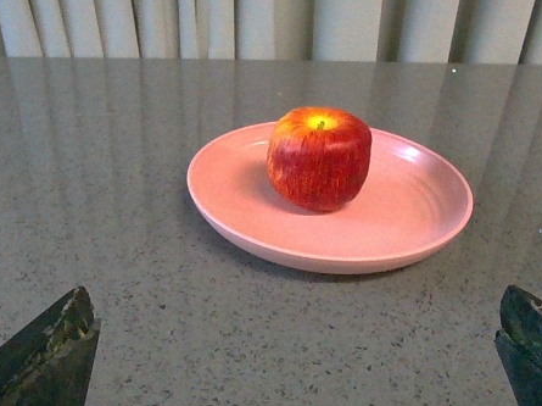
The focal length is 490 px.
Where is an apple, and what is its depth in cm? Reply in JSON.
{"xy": [318, 159], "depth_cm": 30.7}
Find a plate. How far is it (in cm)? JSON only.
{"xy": [415, 222], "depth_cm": 33.3}
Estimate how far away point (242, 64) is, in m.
0.71
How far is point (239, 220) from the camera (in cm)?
33.3
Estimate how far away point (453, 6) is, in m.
0.69
